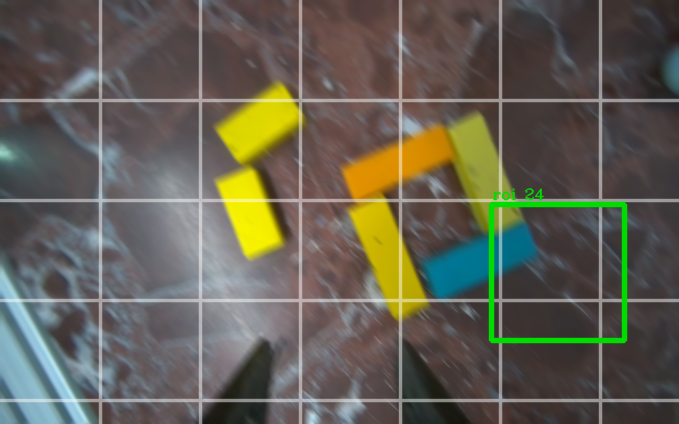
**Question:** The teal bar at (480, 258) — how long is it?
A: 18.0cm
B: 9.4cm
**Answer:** B

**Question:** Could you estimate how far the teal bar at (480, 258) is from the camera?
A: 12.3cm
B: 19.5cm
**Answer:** B

